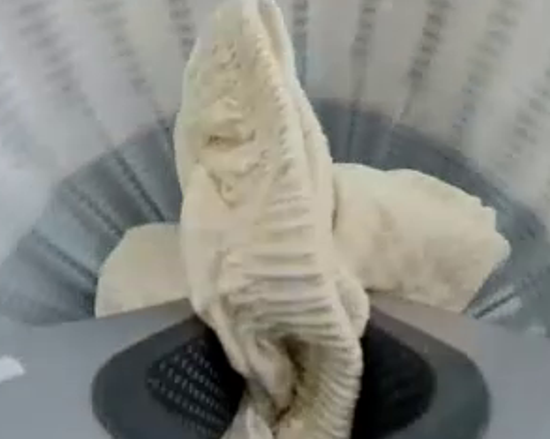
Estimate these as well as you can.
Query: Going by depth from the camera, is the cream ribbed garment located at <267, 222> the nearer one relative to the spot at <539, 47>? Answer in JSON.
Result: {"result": true}
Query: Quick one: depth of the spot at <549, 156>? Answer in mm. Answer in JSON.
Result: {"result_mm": 128}
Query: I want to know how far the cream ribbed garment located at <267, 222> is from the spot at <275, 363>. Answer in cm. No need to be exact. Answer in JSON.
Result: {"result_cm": 5}
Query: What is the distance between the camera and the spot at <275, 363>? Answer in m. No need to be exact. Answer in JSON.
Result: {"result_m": 0.09}
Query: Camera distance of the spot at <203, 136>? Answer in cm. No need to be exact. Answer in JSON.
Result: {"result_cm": 9}
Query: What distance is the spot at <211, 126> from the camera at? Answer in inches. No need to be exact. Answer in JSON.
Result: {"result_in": 3}
